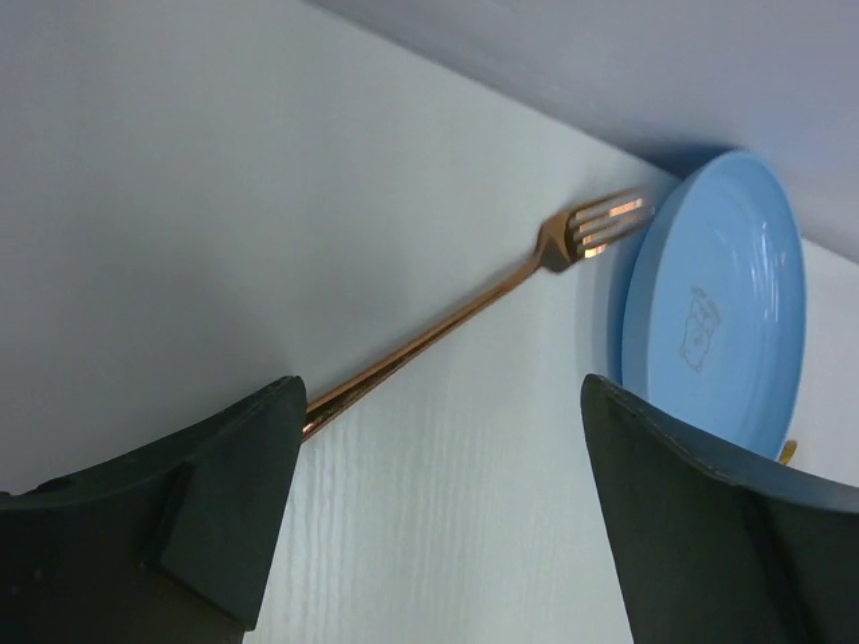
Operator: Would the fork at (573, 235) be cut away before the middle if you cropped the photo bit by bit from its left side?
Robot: No
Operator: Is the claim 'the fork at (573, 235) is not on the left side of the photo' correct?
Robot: Yes
